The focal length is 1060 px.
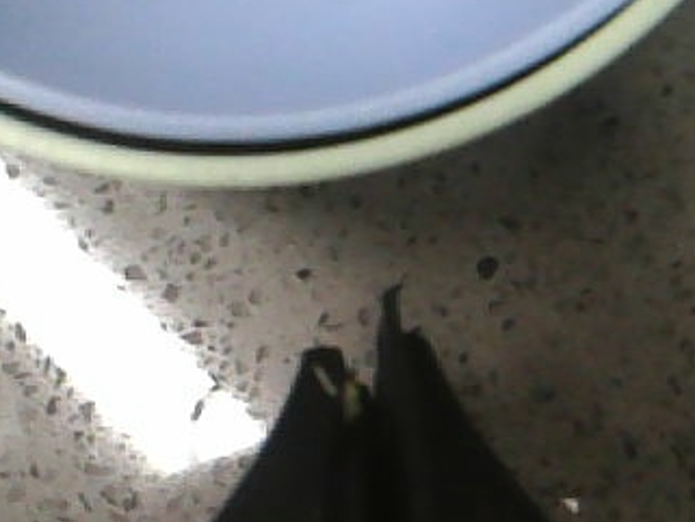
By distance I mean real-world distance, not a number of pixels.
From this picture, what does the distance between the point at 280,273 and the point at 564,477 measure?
5.2 cm

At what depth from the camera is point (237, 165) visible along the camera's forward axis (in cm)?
11.1

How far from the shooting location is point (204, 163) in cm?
11.2

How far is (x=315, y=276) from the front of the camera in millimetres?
166

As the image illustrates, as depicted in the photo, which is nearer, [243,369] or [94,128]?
[94,128]

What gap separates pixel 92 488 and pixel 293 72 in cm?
7.7

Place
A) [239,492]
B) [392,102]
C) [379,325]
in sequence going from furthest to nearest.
1. [379,325]
2. [392,102]
3. [239,492]

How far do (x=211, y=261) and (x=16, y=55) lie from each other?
57 mm

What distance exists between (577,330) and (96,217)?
0.08 metres

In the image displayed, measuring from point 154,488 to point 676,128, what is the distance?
97 mm

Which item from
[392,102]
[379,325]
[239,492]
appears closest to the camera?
[239,492]

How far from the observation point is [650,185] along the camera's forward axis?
16.6cm

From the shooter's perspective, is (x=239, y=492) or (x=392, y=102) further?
(x=392, y=102)

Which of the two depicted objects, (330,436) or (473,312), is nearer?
(330,436)

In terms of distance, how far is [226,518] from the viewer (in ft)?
0.27

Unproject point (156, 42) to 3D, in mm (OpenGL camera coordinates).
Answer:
(-23, 26, -124)

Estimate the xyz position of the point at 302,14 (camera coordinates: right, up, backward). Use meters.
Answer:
(-0.006, 0.030, -0.128)

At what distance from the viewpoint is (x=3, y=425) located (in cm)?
16.4

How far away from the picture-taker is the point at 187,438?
0.538 ft

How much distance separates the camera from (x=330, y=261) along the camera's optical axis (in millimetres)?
166

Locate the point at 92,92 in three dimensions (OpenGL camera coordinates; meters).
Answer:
(-0.027, 0.018, -0.113)

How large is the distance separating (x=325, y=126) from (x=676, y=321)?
0.261 ft

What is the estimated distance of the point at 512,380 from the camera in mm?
165
